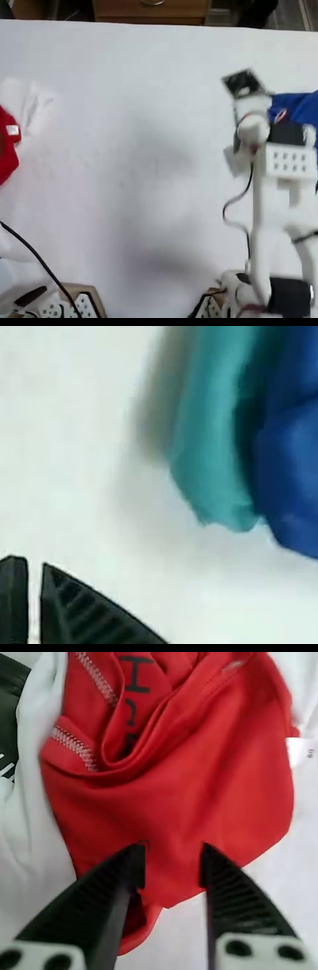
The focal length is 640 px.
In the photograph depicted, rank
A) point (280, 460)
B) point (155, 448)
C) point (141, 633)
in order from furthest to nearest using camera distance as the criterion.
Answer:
point (155, 448), point (280, 460), point (141, 633)

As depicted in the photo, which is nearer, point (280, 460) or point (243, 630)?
point (280, 460)

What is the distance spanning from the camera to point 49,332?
0.648 feet

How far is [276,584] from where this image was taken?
0.230m

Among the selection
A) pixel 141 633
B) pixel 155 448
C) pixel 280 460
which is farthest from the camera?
pixel 155 448

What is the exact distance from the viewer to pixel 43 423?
203mm

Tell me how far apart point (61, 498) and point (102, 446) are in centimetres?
2.2

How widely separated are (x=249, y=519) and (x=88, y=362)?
7.0 cm

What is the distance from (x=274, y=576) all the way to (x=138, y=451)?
65mm

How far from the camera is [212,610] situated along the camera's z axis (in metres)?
0.227

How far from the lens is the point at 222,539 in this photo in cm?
22.3

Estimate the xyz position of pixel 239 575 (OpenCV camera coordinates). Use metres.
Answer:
(0.027, 0.031, 0.226)

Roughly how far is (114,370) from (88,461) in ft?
0.099

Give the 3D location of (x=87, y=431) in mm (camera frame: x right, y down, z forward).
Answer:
(-23, -17, 206)

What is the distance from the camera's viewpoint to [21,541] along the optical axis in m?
0.209

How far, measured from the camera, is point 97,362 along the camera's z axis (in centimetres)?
20.3

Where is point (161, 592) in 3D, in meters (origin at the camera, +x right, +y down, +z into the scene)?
(0.001, 0.037, 0.222)

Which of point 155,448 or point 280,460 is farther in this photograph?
point 155,448

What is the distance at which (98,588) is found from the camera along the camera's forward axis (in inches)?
8.55

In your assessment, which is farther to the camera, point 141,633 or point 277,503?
point 277,503

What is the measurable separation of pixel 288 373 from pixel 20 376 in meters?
0.080

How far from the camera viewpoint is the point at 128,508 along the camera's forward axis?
0.214 m

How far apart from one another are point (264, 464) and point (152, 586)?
64mm
